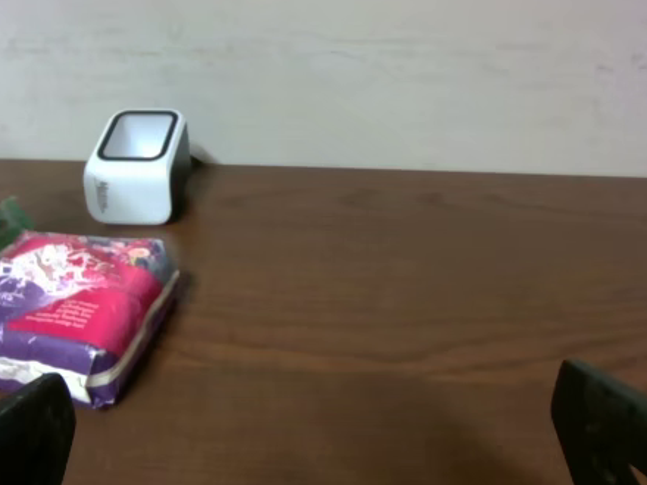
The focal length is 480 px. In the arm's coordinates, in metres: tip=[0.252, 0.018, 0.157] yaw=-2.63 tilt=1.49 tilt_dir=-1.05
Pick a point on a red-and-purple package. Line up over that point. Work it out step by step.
Red-and-purple package: pixel (43, 310)
Spot straight below the gripper: below the image
Offset right in the image ≈ -0.161 m
Offset up in the image ≈ 0.162 m
Image right, in the arm's axes = (cos(yaw), sin(yaw)) = (cos(-2.63), sin(-2.63)) = (-0.872, -0.490)
Image up, in the arm's axes = (-sin(yaw), cos(yaw)) = (0.490, -0.872)
Move = offset right × image right + offset up × image up = -0.161 × (-0.872, -0.490) + 0.162 × (0.490, -0.872) = (0.220, -0.062) m
Target = tip + move = (0.252, 0.018) + (0.220, -0.062) = (0.472, -0.044) m
Distance to move = √(0.220² + (-0.062)²) = 0.229 m
Already lined up (within 0.02 m)? 0.229 ≥ 0.02, so no
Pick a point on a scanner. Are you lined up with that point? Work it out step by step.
Scanner: pixel (136, 163)
Spot straight below the gripper: below the image
Offset right in the image ≈ -0.168 m
Offset up in the image ≈ 0.371 m
Image right, in the arm's axes = (cos(yaw), sin(yaw)) = (cos(-2.63), sin(-2.63)) = (-0.872, -0.490)
Image up, in the arm's axes = (-sin(yaw), cos(yaw)) = (0.490, -0.872)
Move = offset right × image right + offset up × image up = -0.168 × (-0.872, -0.490) + 0.371 × (0.490, -0.872) = (0.328, -0.241) m
Target = tip + move = (0.252, 0.018) + (0.328, -0.241) = (0.580, -0.223) m
Distance to move = √(0.328² + (-0.241)²) = 0.407 m
Lined up (within 0.02 m)? 0.407 ≥ 0.02, so no
